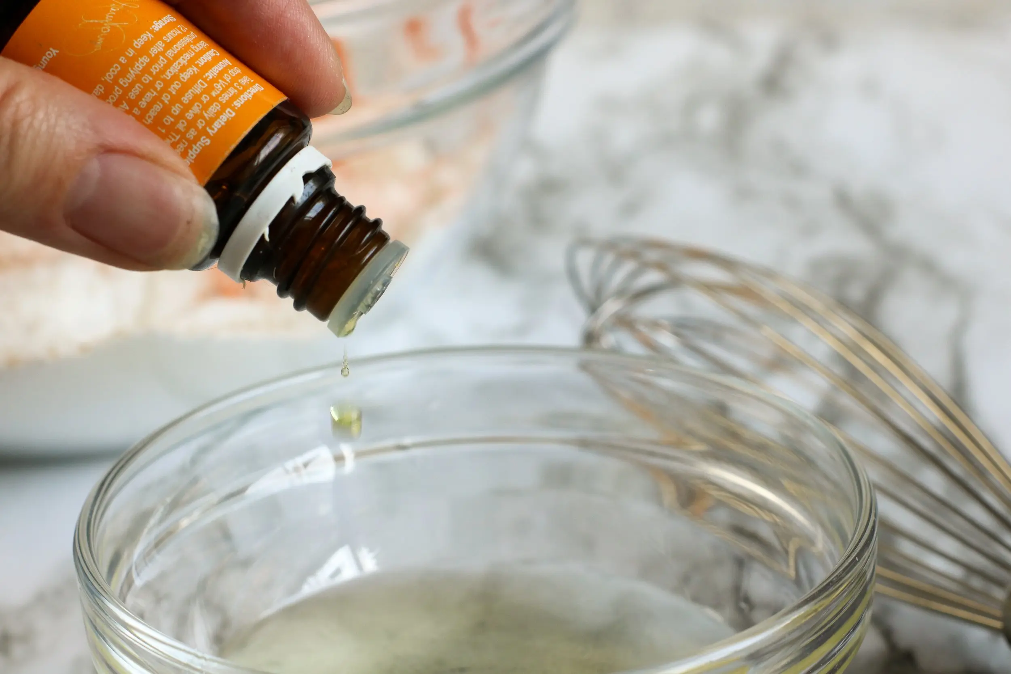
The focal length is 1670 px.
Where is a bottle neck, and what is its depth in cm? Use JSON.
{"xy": [326, 254], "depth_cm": 19.1}
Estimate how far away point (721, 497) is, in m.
0.24
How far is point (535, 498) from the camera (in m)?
0.25
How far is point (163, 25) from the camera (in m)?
0.19
